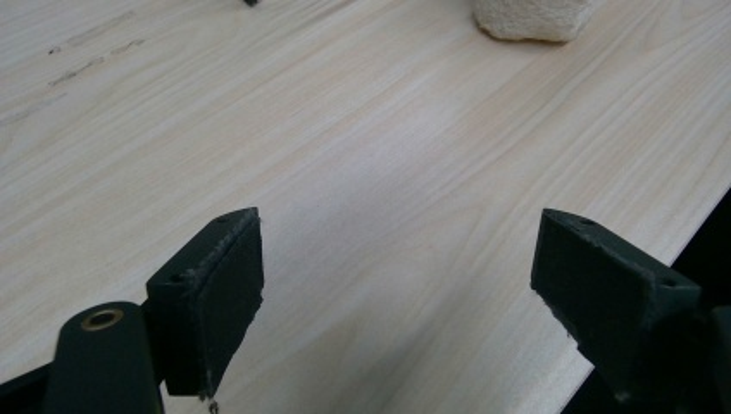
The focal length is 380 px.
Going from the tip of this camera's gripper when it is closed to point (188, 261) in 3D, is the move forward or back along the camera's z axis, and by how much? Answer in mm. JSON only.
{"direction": "back", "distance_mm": 42}

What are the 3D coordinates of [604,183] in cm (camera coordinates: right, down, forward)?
(10.6, -1.1, 16.6)

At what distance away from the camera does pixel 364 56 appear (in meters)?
0.202

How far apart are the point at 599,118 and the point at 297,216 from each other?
153mm

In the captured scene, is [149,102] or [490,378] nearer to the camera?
[490,378]

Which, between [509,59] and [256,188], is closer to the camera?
[256,188]

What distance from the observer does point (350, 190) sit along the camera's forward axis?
165mm

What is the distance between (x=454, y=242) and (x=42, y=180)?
185 mm

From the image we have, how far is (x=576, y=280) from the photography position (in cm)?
8.3

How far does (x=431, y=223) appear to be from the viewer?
6.19 inches

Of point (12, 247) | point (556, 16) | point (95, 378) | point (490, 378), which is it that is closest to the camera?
point (95, 378)

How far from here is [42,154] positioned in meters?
0.175

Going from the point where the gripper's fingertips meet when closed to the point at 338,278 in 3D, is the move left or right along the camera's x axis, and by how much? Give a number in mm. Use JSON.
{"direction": "left", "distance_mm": 20}

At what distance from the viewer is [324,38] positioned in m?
0.208

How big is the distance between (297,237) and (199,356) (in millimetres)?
89

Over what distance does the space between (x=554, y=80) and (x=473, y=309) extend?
0.429ft

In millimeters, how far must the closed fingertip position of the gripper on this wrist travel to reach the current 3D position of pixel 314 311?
51

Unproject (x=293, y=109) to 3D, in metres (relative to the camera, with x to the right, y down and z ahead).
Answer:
(-0.036, -0.049, 0.186)

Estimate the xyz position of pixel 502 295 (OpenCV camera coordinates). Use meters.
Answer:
(0.052, 0.034, 0.143)

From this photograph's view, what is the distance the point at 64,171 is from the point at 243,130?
8.3cm

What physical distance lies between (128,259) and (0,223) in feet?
0.202

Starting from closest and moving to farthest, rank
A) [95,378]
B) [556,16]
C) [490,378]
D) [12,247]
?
[95,378] → [490,378] → [12,247] → [556,16]

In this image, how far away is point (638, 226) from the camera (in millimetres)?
156

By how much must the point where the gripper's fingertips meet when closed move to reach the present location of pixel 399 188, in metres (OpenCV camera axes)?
(0.005, -0.016, 0.051)

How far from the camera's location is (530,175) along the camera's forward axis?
168 mm

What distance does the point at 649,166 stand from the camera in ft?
0.556
